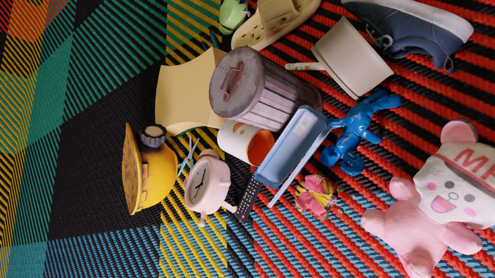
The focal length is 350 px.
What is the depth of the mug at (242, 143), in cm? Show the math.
Opposite edges: (220, 127), (268, 152)
Physical size: about 11.9 cm
Size in the image = sqrt((268 - 220)^2 + (152 - 127)^2) = 54 px
Depth = focal length * physical size / size in the image = 350 * 11.9 / 54 = 77.1 cm
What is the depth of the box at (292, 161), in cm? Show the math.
Opposite edges: (329, 124), (268, 206)
Physical size: about 18.9 cm
Size in the image = sqrt((329 - 268)^2 + (206 - 124)^2) = 102 px
Depth = focal length * physical size / size in the image = 350 * 18.9 / 102 = 64.9 cm
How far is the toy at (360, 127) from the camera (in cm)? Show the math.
Opposite edges: (384, 89), (341, 169)
Physical size: about 15.5 cm
Size in the image = sqrt((384 - 341)^2 + (169 - 89)^2) = 91 px
Depth = focal length * physical size / size in the image = 350 * 15.5 / 91 = 59.6 cm
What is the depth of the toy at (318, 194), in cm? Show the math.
Opposite edges: (297, 185), (334, 204)
Physical size: about 7.8 cm
Size in the image = sqrt((334 - 297)^2 + (204 - 185)^2) = 42 px
Depth = focal length * physical size / size in the image = 350 * 7.8 / 42 = 65.0 cm
